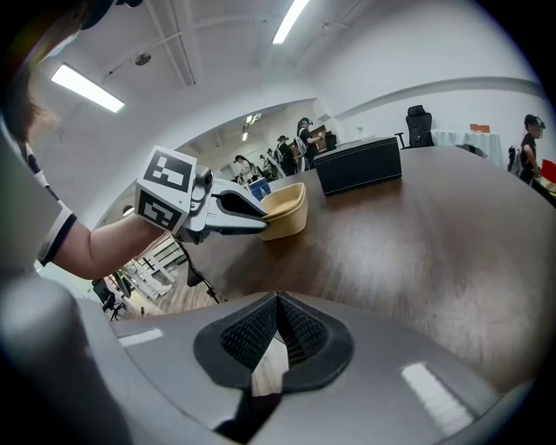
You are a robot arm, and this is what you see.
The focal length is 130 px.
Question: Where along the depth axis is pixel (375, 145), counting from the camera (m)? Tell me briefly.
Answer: The camera is 0.225 metres from pixel (375, 145).

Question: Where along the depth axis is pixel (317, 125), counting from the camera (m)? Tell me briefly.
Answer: The camera is 3.249 metres from pixel (317, 125).

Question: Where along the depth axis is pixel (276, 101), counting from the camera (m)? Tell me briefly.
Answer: The camera is 2.336 metres from pixel (276, 101).

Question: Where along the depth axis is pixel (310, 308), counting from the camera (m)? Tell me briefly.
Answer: The camera is 0.078 metres from pixel (310, 308).

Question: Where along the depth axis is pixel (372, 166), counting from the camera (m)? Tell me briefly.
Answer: The camera is 0.251 metres from pixel (372, 166).

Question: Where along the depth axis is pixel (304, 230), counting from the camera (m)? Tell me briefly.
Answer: The camera is 0.242 metres from pixel (304, 230).

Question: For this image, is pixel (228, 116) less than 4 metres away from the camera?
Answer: Yes.

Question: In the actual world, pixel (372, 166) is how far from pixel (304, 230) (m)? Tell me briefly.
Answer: Close to 0.222 metres.

